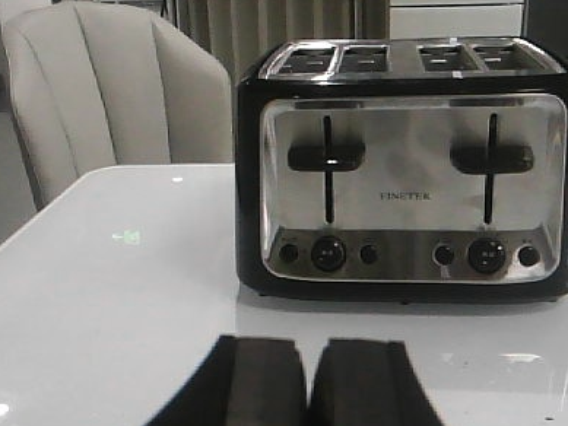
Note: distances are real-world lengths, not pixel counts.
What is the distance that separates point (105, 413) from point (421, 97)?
0.957ft

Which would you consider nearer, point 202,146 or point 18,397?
point 18,397

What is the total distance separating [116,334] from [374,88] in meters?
0.261

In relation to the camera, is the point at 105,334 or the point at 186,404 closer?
the point at 186,404

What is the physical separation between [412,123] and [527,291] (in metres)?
0.151

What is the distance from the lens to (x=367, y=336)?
0.514 meters

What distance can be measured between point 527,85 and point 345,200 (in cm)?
15.0

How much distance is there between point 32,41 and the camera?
4.898 feet

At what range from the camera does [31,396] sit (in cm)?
46.6

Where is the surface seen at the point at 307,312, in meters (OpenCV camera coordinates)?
(0.018, 0.078, 0.553)

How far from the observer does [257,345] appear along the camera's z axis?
0.364ft

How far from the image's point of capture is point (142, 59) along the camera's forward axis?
1.637m

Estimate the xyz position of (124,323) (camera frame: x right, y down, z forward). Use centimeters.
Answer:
(-12.2, 8.5, 55.3)

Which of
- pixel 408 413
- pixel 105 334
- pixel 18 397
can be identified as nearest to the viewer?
pixel 408 413

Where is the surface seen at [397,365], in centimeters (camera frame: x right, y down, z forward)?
(1.7, 2.3, 10.6)

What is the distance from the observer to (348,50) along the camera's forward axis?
64.9cm

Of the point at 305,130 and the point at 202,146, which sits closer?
the point at 305,130

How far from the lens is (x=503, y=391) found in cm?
44.1

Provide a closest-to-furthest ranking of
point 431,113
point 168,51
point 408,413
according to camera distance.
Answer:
point 408,413, point 431,113, point 168,51

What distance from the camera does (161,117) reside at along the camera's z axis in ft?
5.480

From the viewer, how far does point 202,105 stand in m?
1.672

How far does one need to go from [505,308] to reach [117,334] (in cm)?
29.4

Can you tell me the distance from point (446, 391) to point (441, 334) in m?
0.074
